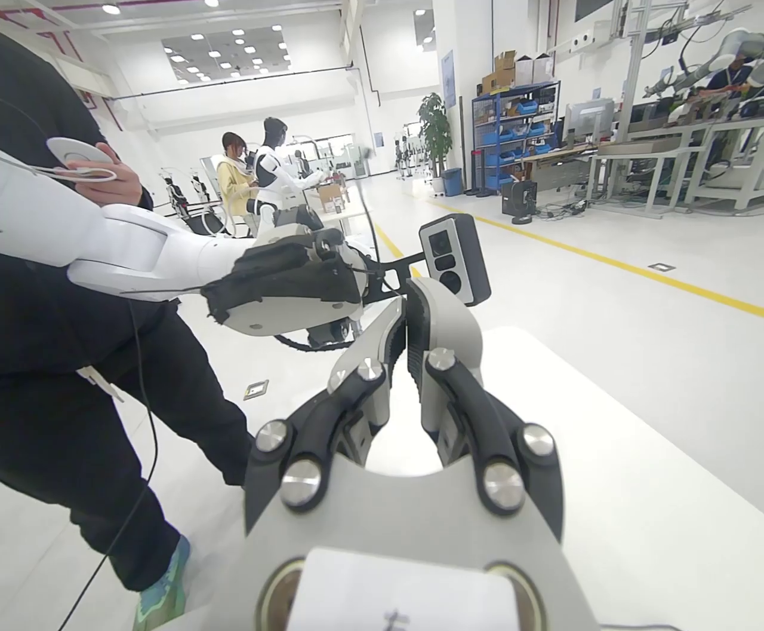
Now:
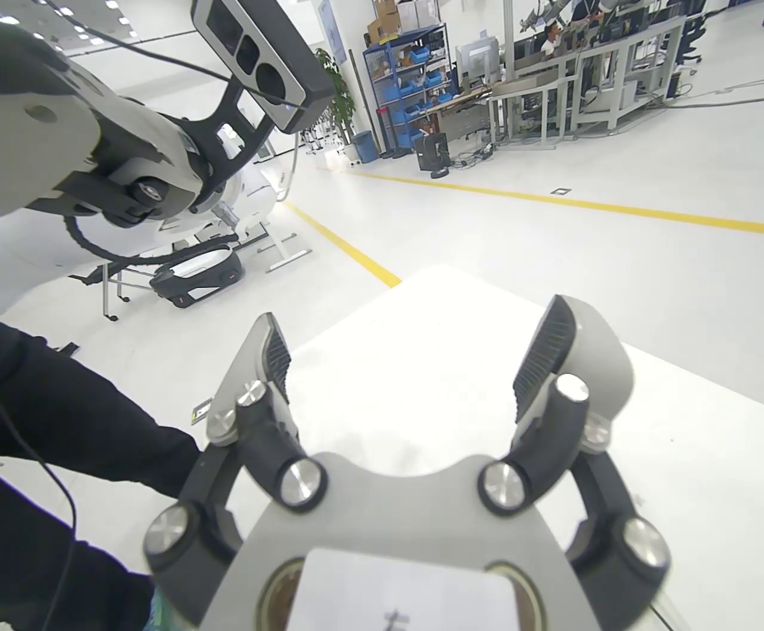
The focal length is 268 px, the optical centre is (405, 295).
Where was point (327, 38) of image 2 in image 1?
[442, 84]
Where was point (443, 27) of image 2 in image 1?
[556, 84]
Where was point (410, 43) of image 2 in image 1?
[520, 95]
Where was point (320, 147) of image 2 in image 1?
[410, 174]
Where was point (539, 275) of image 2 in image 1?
[619, 356]
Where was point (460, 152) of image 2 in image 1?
[548, 202]
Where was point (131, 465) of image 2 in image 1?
[196, 427]
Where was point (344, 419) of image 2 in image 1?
[395, 469]
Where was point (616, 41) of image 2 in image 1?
[761, 118]
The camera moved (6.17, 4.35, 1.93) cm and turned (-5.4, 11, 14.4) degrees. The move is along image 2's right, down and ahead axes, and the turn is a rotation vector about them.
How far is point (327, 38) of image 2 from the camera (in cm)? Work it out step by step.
Match in image 1: (442, 84)
Lens distortion: small
Corrected for the turn = (442, 84) rotated by (5.4, -11, -14.4) degrees = (330, 41)
Disparity in x = 330 - 327 = 3 px, too small to triangulate
Estimated depth ~ 452.4 cm
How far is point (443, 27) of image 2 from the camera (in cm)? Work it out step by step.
Match in image 1: (556, 84)
Lens distortion: small
Corrected for the turn = (556, 84) rotated by (5.4, -11, -14.4) degrees = (445, 31)
Disparity in y = 31 - 27 = 4 px, too small to triangulate
Estimated depth ~ 420.5 cm
